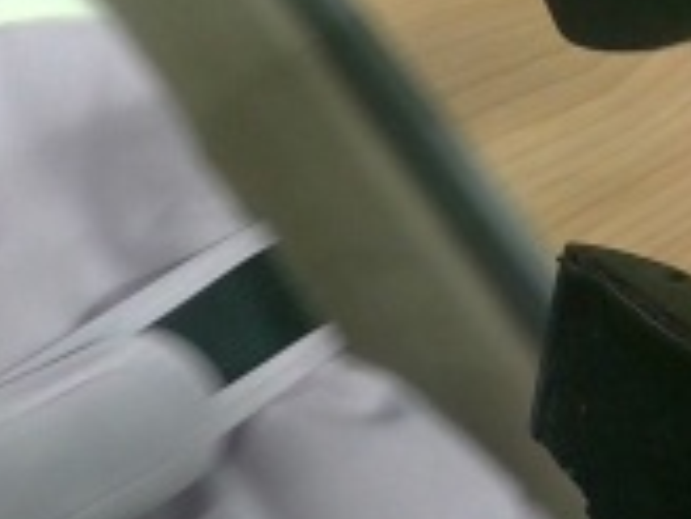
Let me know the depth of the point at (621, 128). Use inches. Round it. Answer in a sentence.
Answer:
The point at (621, 128) is at a depth of 12 in.
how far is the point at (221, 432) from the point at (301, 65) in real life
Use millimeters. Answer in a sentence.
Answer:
The real-world distance between the point at (301, 65) and the point at (221, 432) is approximately 73 mm.
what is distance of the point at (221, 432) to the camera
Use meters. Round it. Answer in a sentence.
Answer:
From the lens, the point at (221, 432) is about 0.14 m away.
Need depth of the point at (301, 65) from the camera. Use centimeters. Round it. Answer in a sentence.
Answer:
The camera sees the point at (301, 65) at a depth of 17 cm.
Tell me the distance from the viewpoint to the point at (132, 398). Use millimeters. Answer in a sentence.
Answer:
The estimated depth of the point at (132, 398) from the camera is 129 mm.
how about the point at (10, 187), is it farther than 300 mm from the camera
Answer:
nope
